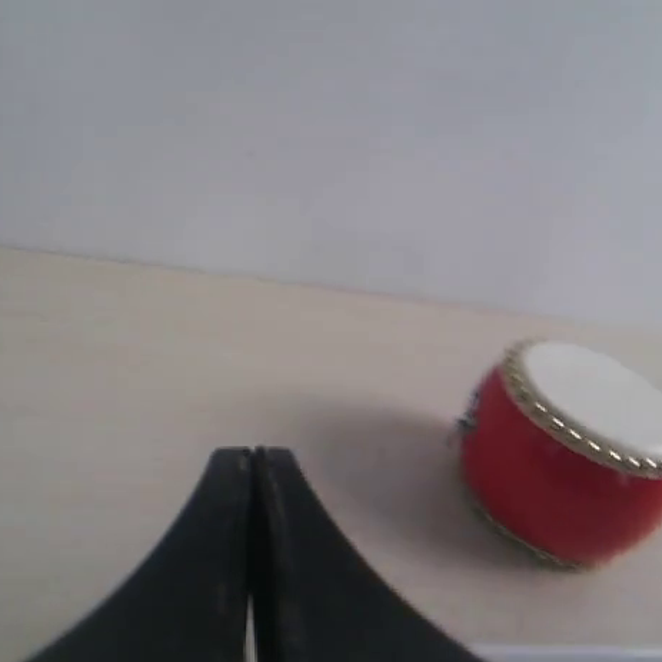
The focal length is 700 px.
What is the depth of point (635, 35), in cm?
59.7
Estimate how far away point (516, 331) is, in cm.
72.6
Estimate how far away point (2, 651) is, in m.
0.346
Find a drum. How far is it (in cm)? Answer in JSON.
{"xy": [569, 463], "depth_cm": 43.0}
